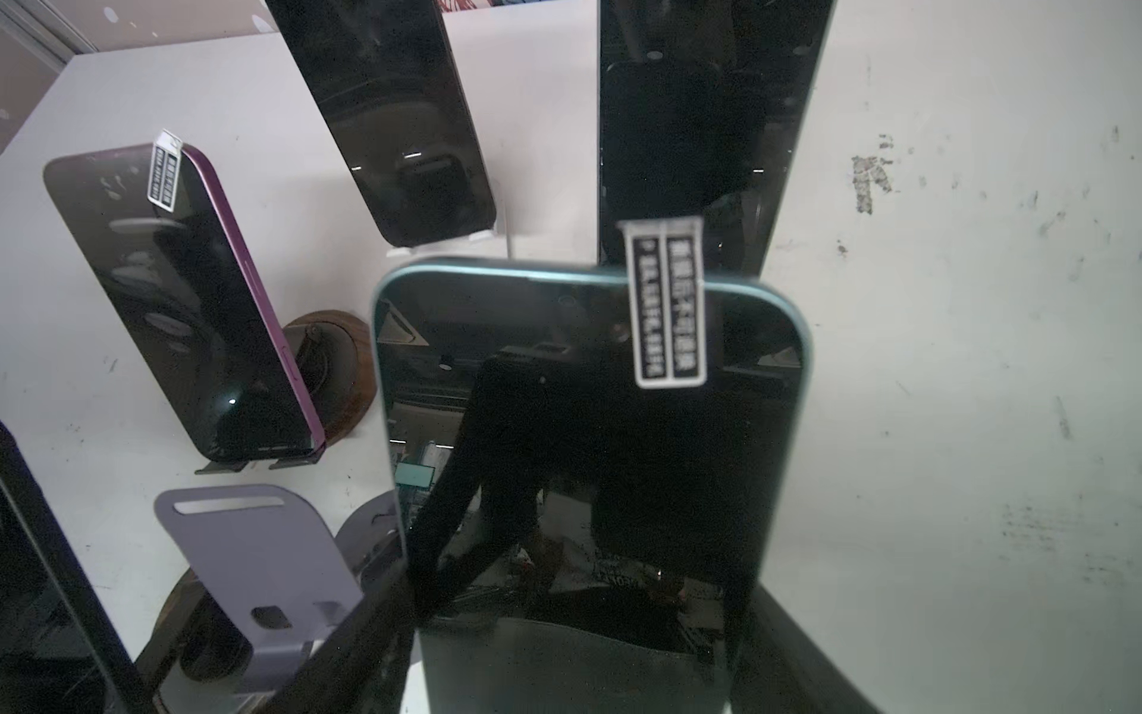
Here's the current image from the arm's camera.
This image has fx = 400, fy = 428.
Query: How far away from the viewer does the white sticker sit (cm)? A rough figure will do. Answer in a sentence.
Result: The camera is 6 cm from the white sticker.
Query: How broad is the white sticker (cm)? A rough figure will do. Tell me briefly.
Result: Around 1 cm, I'd say.
